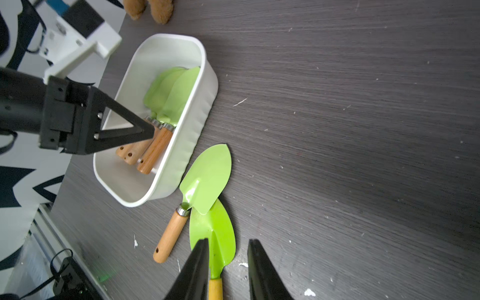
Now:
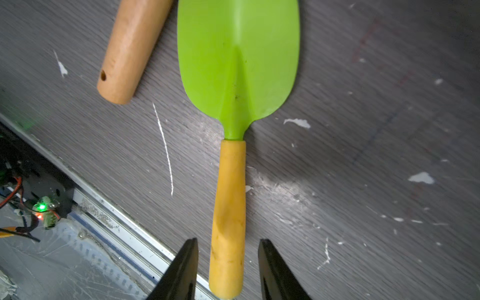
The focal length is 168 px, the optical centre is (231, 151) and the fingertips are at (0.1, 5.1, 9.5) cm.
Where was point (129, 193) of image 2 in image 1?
out of view
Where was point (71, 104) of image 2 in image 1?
[134, 262]
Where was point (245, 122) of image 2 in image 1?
[220, 268]
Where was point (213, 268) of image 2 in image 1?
out of view
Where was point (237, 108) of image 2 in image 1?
[215, 260]
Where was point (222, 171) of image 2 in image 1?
[209, 298]
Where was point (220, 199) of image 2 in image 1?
out of view
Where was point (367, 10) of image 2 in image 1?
[255, 216]
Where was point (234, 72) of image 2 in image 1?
[212, 243]
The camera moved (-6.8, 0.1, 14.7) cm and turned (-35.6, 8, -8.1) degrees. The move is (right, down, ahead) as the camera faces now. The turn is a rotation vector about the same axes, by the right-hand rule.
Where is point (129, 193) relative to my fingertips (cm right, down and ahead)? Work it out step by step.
In image 1: out of view, so can't triangulate
Depth ≈ 17.9 cm
Right of the camera ≈ -10.8 cm
Down from the camera ≈ 4.2 cm
From the fingertips = (right, down, depth) − fingertips = (-10.8, 4.2, 17.9) − (0.1, 5.1, 9.5) = (-10.9, -0.9, 8.4) cm
Between the fingers? no
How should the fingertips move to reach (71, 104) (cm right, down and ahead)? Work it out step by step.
In image 1: (134, 262)
Lens distortion: small, but non-square pixels can throw off triangulation
Depth ≈ 16.2 cm
Right of the camera ≈ -15.4 cm
Down from the camera ≈ -4.3 cm
From the fingertips = (right, down, depth) − fingertips = (-15.4, -4.3, 16.2) − (0.1, 5.1, 9.5) = (-15.5, -9.4, 6.7) cm
Between the fingers? no
